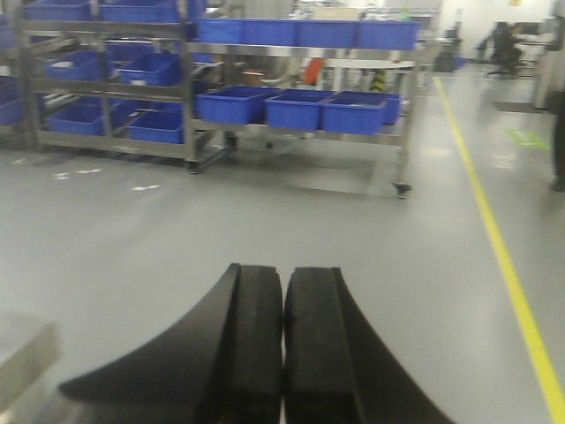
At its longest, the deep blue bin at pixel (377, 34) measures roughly 31 cm.
